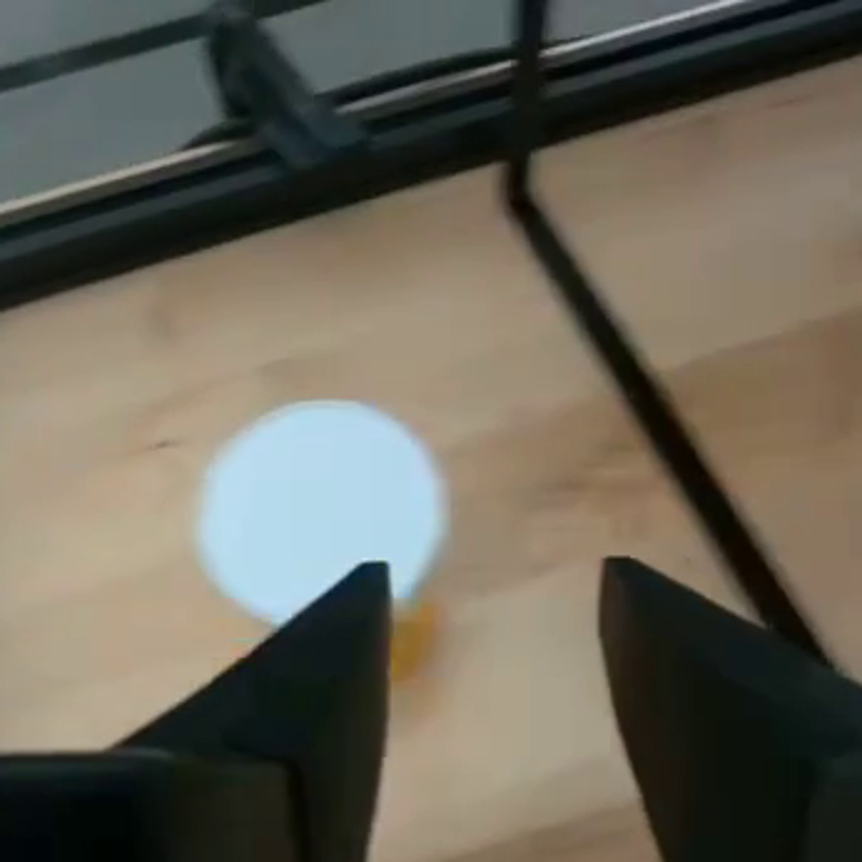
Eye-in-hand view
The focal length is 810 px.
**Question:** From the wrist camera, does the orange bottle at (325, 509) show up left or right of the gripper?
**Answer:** left

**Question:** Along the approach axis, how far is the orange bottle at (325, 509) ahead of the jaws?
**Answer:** about 1.7 inches

